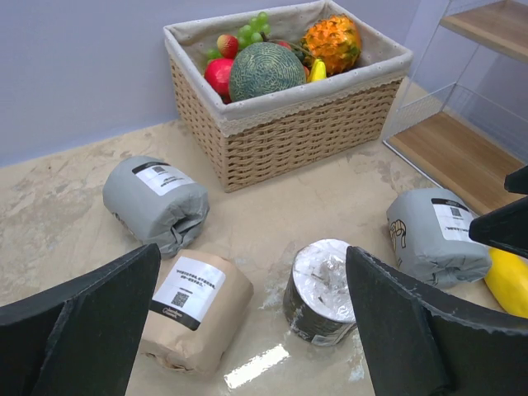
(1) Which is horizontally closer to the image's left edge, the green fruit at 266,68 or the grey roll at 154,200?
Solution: The grey roll
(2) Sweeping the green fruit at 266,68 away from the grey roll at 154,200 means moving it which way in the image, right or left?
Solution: Right
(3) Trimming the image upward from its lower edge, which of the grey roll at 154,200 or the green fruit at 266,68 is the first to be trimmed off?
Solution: The grey roll
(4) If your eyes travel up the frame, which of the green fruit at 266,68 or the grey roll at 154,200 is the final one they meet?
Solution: The green fruit
